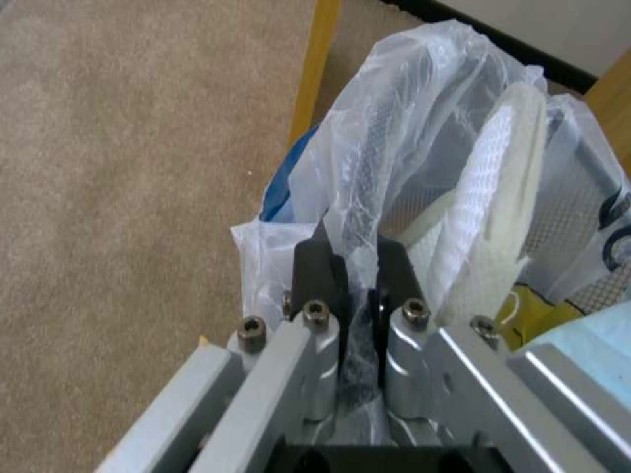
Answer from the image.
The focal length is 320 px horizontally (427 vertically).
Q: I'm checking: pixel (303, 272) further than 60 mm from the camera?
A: Yes.
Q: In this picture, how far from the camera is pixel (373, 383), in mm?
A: About 104 mm.
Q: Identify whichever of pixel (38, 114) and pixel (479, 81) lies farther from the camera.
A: Pixel (38, 114).
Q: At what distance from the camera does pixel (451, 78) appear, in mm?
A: About 141 mm.
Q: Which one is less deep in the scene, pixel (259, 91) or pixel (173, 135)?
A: Pixel (173, 135).
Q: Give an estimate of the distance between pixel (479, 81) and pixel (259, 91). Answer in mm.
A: About 564 mm.
